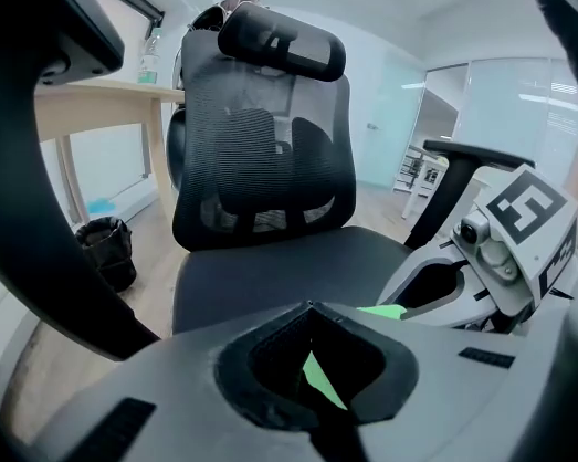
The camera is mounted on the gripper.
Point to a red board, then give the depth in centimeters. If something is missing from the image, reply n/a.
n/a
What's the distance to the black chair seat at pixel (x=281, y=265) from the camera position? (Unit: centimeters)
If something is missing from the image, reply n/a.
It's roughly 29.2 centimeters from the lens.
